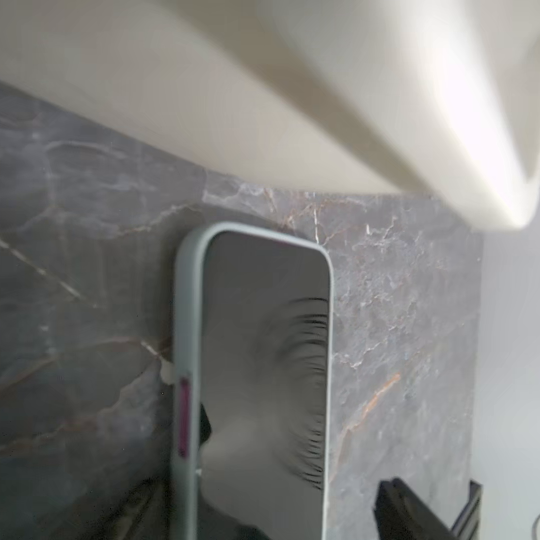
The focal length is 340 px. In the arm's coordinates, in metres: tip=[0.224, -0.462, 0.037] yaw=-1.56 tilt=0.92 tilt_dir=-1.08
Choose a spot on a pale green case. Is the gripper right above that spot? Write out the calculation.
Pale green case: pixel (260, 389)
Spot straight below the gripper: (229, 471)
Error right in the image ≈ 0.014 m
Error up in the image ≈ 0.021 m
Image right, in the arm's axes = (cos(yaw), sin(yaw)) = (cos(-1.56), sin(-1.56)) = (0.011, -1.000)
Image up, in the arm's axes = (-sin(yaw), cos(yaw)) = (1.000, 0.011)
Move = error right × image right + error up × image up = 0.014 × (0.011, -1.000) + 0.021 × (1.000, 0.011) = (0.021, -0.014) m
Target = tip + move = (0.224, -0.462) + (0.021, -0.014) = (0.245, -0.476) m
Length of the move = √(0.021² + (-0.014)²) = 0.025 m
Lined up (within 0.02 m)? 0.025 ≥ 0.02, so no
